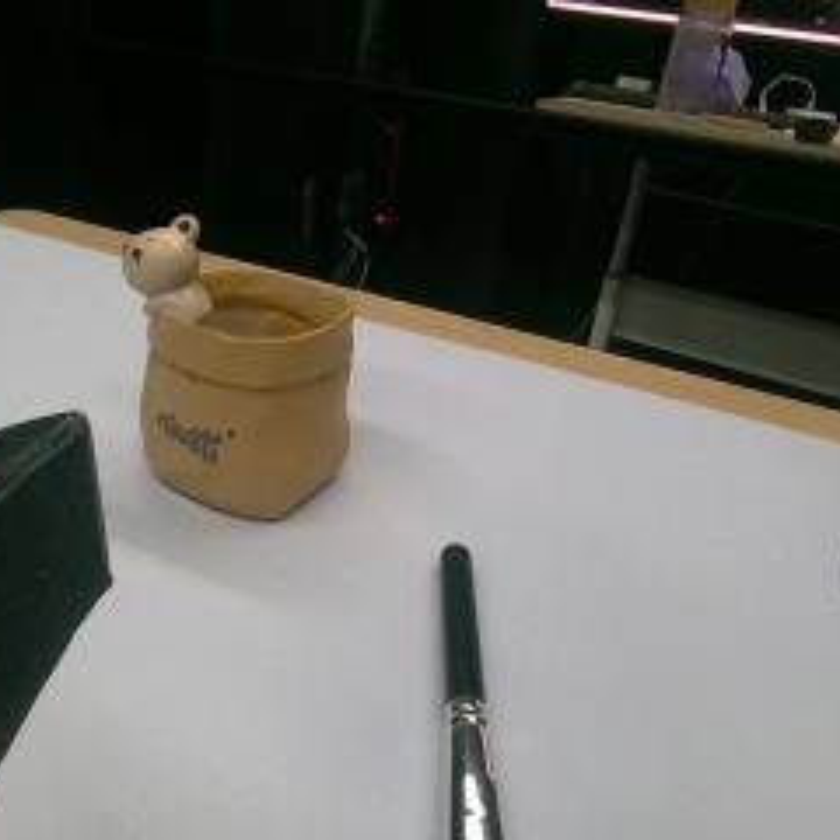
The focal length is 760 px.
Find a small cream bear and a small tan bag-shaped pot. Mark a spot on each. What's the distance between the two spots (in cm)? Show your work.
Small cream bear: pixel (162, 260), depth ~ 26.5 cm
Small tan bag-shaped pot: pixel (246, 428), depth ~ 27.3 cm
Gap in the image plane ~ 6.5 cm
Depth gap = 27.3 - 26.5 = 0.8 cm
Total distance = sqrt(gap in the image plane**2 + depth gap**2) = sqrt(6.5**2 + 0.8**2) = 6.5 cm
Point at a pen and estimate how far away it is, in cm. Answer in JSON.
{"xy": [470, 775], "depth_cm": 19.2}
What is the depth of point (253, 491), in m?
0.285
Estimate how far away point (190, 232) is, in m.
0.273
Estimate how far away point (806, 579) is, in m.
0.293
